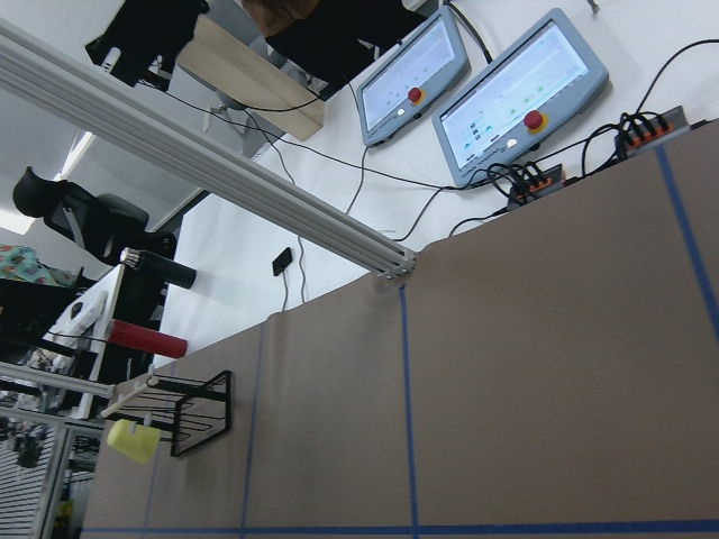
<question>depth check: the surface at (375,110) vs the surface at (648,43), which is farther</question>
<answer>It would be the surface at (375,110).</answer>
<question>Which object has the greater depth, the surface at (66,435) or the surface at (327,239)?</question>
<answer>The surface at (66,435), I'd say.</answer>
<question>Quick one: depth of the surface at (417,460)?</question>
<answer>70.1 cm or so.</answer>
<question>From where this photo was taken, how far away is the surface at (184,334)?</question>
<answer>I'd estimate 162.6 cm.</answer>
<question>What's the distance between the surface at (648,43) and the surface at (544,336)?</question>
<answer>49.2 cm</answer>
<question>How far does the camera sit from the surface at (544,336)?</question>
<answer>I'd estimate 63.0 cm.</answer>
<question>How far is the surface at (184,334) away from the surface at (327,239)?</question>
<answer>They're about 104.3 cm apart.</answer>
